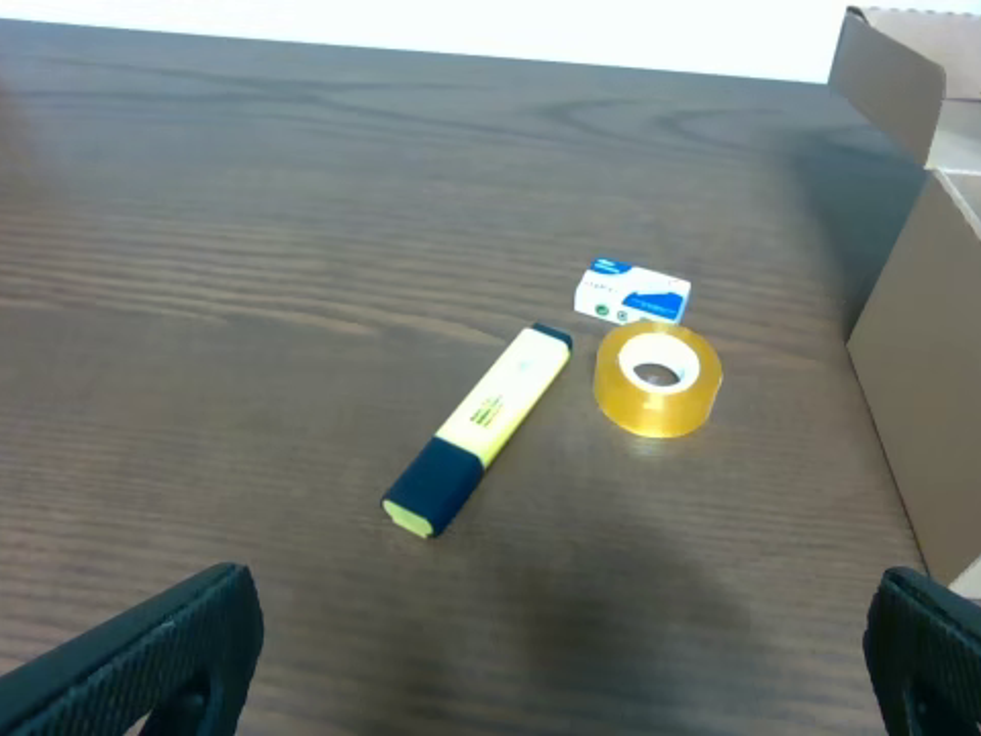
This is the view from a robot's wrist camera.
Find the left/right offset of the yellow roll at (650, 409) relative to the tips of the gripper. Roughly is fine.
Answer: 0.04 m right.
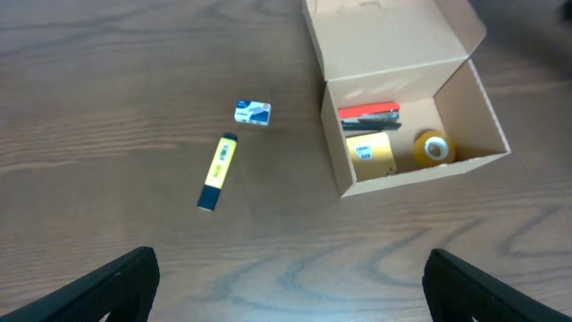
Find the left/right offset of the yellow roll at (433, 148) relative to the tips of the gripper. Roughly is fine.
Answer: 0.21 m right.
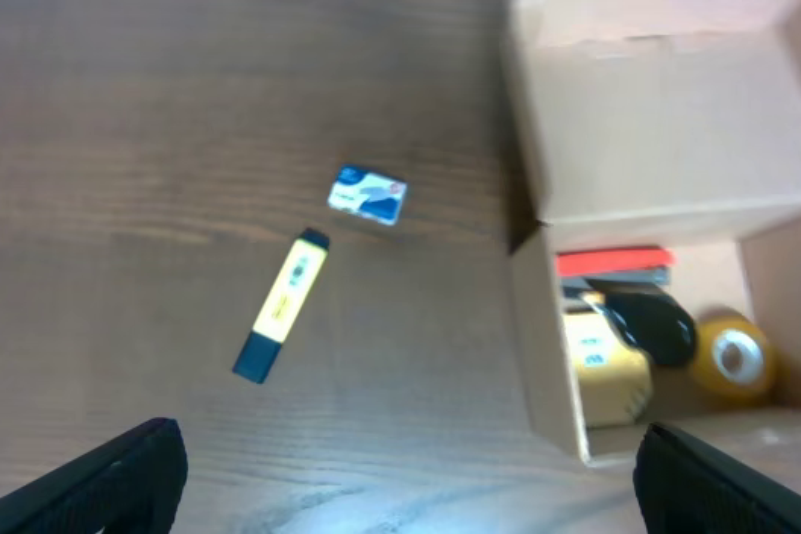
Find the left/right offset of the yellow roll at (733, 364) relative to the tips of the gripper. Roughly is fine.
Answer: 0.24 m right.
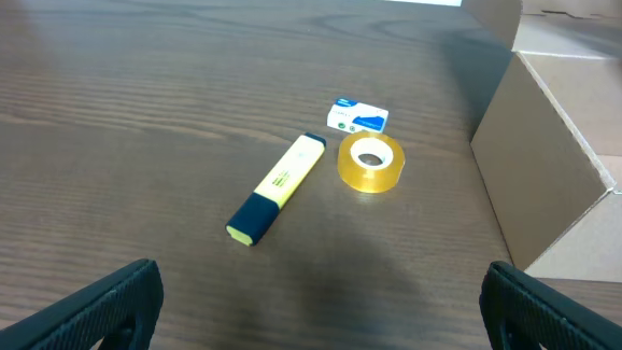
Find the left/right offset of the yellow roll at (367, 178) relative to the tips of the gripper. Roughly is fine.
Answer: 0.04 m right.
